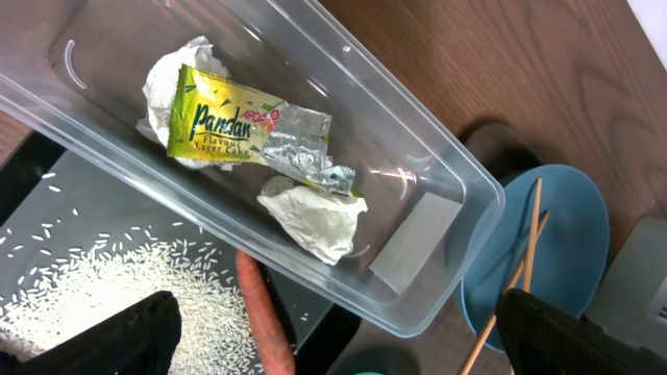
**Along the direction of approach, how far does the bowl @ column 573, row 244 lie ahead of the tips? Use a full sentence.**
The forward offset of the bowl @ column 573, row 244 from the gripper's fingertips along the gripper's axis is 25.5 centimetres.

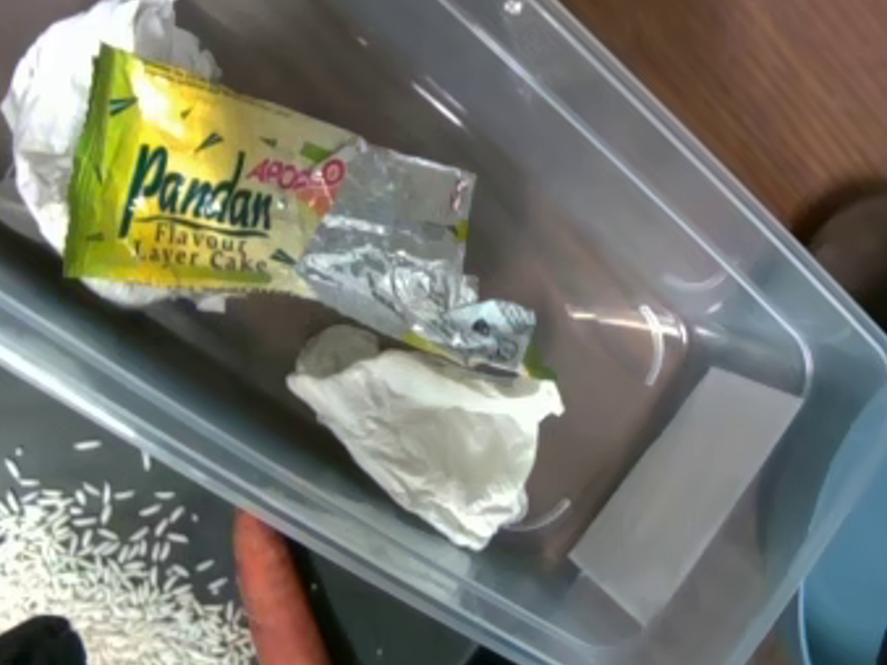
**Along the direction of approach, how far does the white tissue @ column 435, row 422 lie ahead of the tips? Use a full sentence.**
The forward offset of the white tissue @ column 435, row 422 from the gripper's fingertips along the gripper's axis is 15.6 centimetres.

